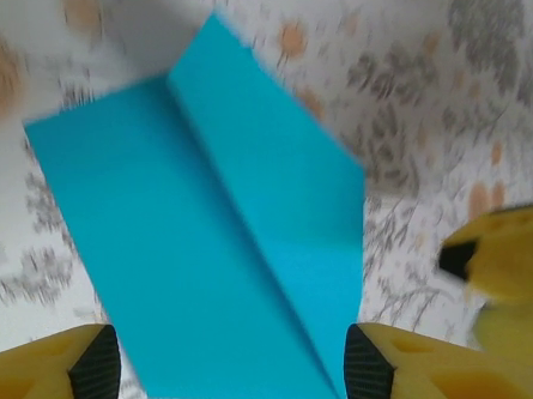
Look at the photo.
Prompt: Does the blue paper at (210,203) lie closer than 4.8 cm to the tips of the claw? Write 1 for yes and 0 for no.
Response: 0

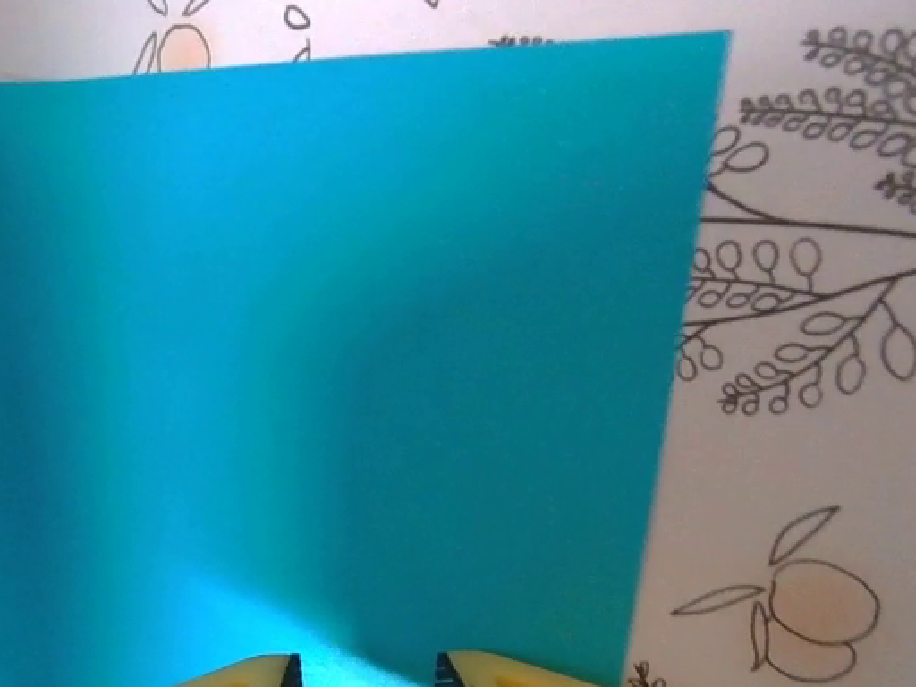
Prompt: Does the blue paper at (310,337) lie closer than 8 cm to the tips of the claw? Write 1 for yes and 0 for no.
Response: 1

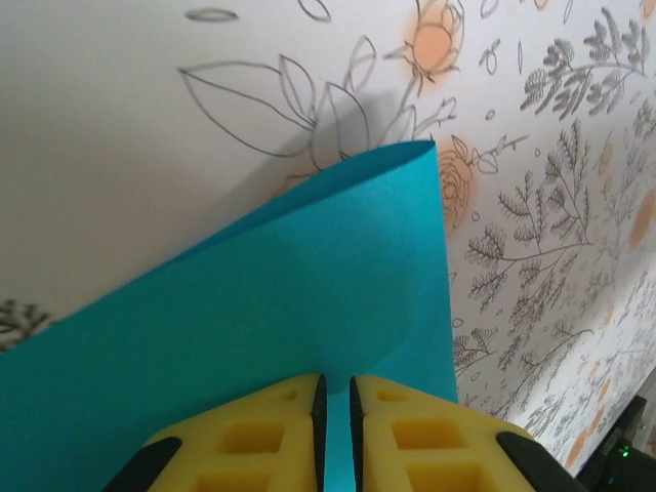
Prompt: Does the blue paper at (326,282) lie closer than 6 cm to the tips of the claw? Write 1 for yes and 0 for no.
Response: 1

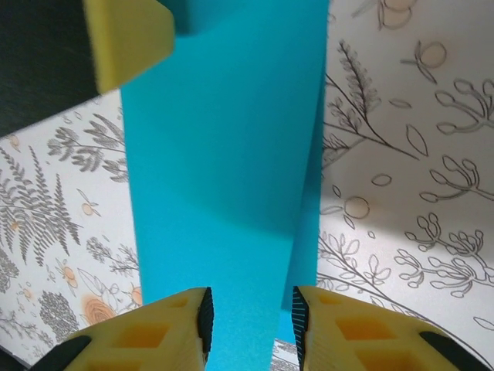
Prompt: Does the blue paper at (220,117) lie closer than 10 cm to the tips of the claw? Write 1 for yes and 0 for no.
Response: 1

